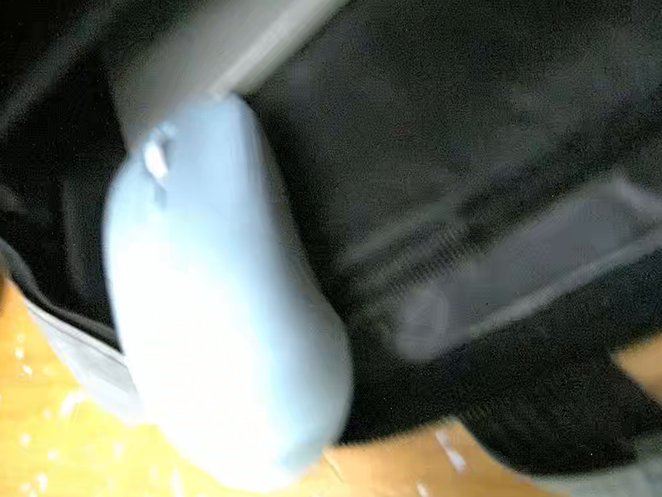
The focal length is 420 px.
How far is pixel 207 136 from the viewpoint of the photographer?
0.116 m

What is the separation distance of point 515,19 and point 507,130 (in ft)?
0.086

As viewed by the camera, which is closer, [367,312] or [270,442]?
[270,442]

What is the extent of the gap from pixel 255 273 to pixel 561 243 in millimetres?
74

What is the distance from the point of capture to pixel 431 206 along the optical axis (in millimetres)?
129

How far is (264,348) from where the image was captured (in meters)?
0.097

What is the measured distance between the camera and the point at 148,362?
0.099 meters

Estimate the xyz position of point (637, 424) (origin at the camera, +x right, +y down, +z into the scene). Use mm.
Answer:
(66, 38, 111)

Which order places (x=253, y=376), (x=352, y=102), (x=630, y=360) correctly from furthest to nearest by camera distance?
1. (x=352, y=102)
2. (x=630, y=360)
3. (x=253, y=376)

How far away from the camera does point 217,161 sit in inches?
4.44

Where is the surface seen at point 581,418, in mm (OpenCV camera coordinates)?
(57, 38, 114)

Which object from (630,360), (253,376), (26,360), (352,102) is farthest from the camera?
(26,360)

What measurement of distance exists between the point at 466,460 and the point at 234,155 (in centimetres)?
9.9

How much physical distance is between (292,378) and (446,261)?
0.054m

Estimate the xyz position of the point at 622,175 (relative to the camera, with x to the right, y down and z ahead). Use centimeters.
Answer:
(6.3, -1.4, 11.8)

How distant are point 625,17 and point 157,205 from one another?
0.116 metres

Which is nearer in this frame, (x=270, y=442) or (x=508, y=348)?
(x=270, y=442)

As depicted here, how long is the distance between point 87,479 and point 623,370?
196 mm

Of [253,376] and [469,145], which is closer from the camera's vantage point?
[253,376]

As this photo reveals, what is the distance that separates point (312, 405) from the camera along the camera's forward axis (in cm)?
9.9

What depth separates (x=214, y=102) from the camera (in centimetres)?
12.3

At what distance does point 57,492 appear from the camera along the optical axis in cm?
17.0

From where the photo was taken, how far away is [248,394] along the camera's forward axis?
95mm
